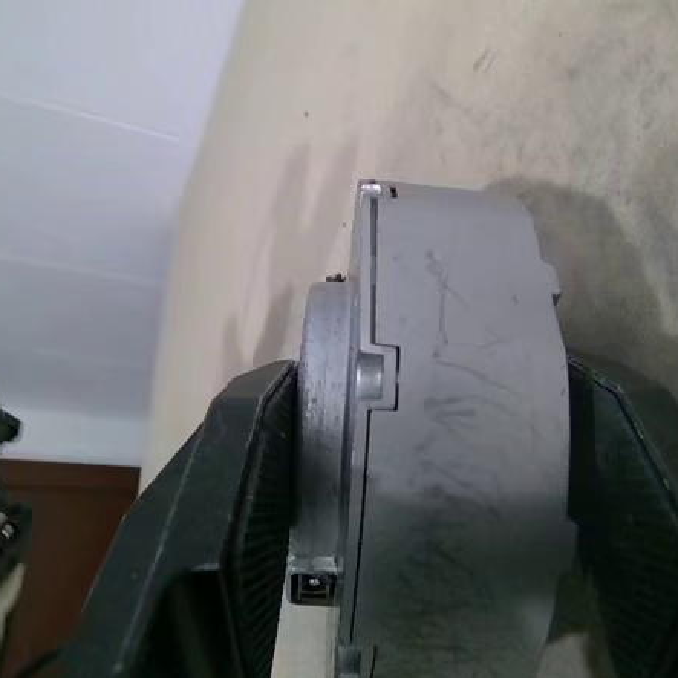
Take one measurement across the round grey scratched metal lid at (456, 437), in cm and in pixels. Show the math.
Physical span ≈ 3.6 cm
Opposite edges: (300, 428), (569, 444)
Span in pixels = √((569 − 300)² + (444 − 428)²) = 269 px
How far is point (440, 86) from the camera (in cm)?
16.3
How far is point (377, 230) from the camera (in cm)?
8.9
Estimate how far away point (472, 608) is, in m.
0.076
